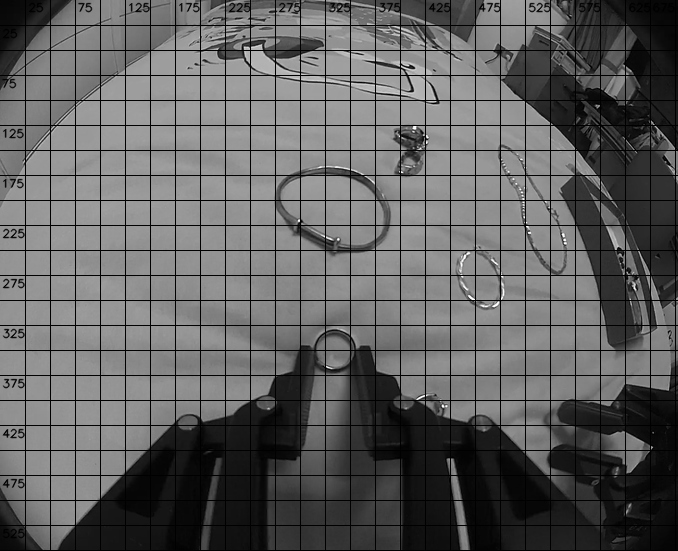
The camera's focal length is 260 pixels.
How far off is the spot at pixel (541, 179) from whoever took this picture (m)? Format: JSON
{"estimate_m": 0.22}
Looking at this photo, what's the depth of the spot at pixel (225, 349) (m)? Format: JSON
{"estimate_m": 0.11}
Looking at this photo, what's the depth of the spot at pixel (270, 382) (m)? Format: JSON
{"estimate_m": 0.10}
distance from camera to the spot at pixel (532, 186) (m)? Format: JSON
{"estimate_m": 0.21}
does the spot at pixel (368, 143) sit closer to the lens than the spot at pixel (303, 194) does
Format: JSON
{"estimate": false}
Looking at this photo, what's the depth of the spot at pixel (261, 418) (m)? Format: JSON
{"estimate_m": 0.07}
